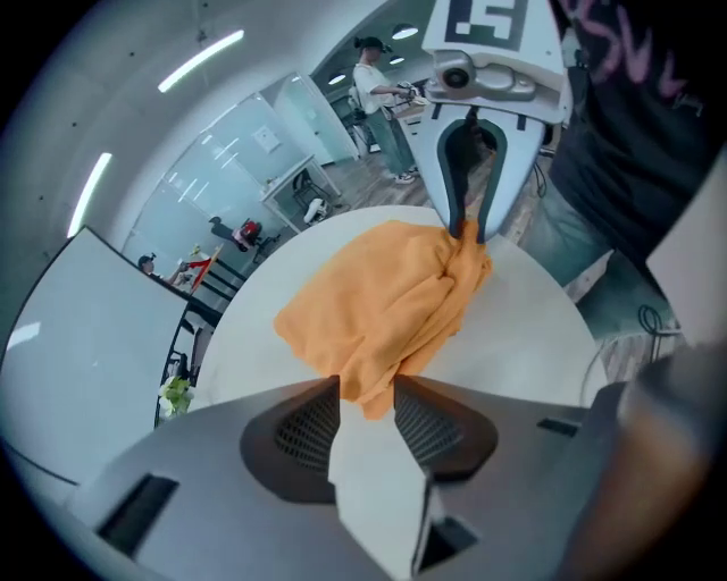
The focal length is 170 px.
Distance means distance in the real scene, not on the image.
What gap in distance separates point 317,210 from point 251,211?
155.4 centimetres

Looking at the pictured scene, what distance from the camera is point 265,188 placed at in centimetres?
217.8

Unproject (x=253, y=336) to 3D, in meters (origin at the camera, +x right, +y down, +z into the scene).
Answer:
(-0.271, 0.107, 0.375)

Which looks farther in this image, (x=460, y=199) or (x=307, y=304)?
(x=307, y=304)

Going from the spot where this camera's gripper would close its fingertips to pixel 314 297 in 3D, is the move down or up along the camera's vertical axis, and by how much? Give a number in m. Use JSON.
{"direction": "up", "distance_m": 0.047}

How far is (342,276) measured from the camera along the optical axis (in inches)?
8.30

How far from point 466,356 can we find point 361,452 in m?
0.158

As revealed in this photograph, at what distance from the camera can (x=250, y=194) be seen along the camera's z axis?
2540 millimetres

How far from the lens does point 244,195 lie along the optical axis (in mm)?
2492

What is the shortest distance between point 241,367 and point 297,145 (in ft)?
12.483

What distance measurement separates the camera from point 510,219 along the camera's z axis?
0.913 meters

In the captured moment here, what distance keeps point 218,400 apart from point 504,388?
1.958ft

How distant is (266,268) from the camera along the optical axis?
53.8 cm

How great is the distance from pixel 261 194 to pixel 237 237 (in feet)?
2.596

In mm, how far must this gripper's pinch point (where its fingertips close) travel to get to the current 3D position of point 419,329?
57

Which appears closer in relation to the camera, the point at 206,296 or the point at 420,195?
the point at 420,195

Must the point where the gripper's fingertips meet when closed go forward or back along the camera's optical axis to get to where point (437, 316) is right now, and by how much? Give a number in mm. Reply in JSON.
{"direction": "forward", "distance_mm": 32}

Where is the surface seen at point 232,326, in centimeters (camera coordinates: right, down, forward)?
(-43.0, 10.8, 47.6)

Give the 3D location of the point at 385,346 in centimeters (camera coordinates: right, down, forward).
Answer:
(1.8, 4.5, 13.9)

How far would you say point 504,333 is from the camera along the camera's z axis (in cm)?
14.6

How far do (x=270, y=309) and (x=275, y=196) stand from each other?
11.050 feet

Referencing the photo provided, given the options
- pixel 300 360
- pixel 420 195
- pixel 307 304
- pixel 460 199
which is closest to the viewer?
pixel 460 199

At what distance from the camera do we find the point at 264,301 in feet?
1.417

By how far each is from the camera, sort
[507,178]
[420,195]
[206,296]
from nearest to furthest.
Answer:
[507,178] → [420,195] → [206,296]

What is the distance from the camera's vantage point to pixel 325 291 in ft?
0.699

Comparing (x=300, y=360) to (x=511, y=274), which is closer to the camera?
(x=511, y=274)

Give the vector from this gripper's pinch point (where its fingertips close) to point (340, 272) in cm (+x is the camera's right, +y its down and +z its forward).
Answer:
(-3.8, -7.9, 10.5)
